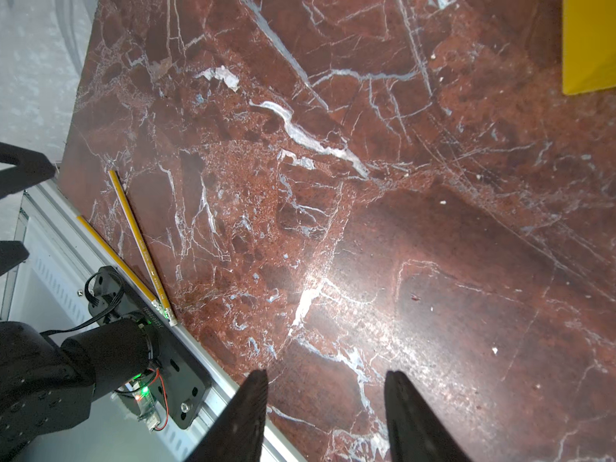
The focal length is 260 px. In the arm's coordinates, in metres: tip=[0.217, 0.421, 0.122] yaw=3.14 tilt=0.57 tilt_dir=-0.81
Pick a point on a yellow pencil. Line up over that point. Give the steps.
Yellow pencil: pixel (114, 175)
Where the gripper would land: (386, 294)
Error right in the image ~ -0.319 m
Error up in the image ~ 0.098 m
Image right, in the arm's axes = (cos(yaw), sin(yaw)) = (cos(3.14), sin(3.14)) = (-1.000, 0.002)
Image up, in the arm's axes = (-sin(yaw), cos(yaw)) = (-0.002, -1.000)
Move = error right * image right + error up * image up = -0.319 * (-1.000, 0.002) + 0.098 * (-0.002, -1.000) = (0.319, -0.099) m
Goal = tip + move = (0.217, 0.421) + (0.319, -0.099) = (0.536, 0.322) m
Length of the move = sqrt(0.319**2 + (-0.099)**2) = 0.334 m
Lined up already (within 0.02 m)? 0.334 >= 0.02, so no
